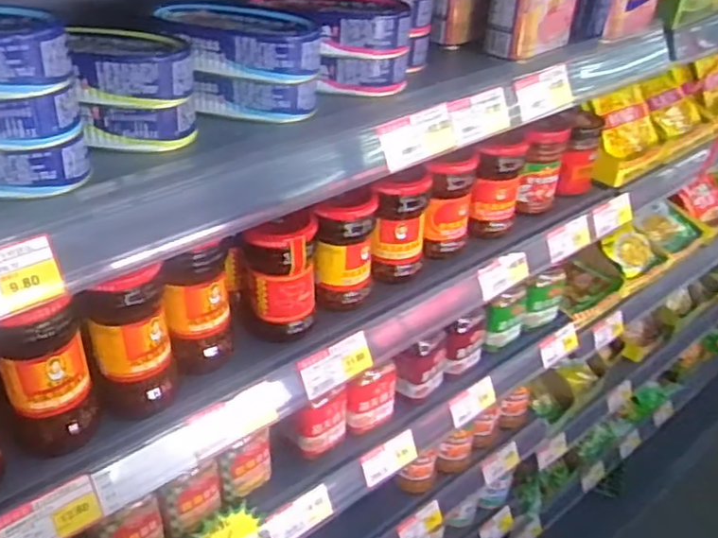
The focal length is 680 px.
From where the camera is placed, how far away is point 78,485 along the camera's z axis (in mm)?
476

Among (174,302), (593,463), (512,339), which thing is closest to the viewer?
(174,302)

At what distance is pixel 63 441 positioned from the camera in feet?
1.615

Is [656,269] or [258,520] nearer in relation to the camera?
[258,520]

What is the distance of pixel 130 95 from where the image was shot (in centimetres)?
44.3

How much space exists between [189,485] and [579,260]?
0.824 metres

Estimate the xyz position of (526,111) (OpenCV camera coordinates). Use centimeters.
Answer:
(15.3, -14.6, 64.5)

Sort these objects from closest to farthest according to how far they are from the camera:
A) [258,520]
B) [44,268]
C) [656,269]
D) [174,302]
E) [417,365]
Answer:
[44,268], [174,302], [258,520], [417,365], [656,269]

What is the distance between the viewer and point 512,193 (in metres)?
0.787

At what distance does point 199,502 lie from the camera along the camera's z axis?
645 millimetres

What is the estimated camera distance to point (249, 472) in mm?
692

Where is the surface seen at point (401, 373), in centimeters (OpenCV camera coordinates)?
(4.9, 12.6, 82.9)

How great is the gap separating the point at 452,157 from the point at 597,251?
0.612 m

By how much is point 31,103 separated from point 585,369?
3.971 feet

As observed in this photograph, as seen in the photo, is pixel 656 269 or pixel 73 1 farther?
pixel 656 269

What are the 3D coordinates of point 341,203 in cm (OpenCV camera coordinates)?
(-1.7, -5.9, 61.4)

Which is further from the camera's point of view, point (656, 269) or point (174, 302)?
point (656, 269)

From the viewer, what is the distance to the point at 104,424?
0.513 meters

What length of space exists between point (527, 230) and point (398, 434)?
0.288 metres

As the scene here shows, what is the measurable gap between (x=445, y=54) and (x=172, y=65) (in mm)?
342

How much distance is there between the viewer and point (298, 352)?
60.5 cm

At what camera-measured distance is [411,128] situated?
1.806 ft

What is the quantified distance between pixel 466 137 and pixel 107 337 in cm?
34.1
